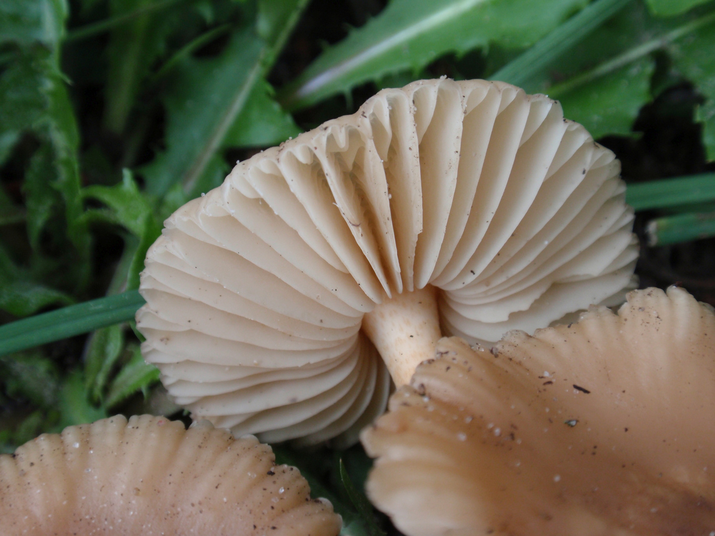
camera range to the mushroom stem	70 mm.
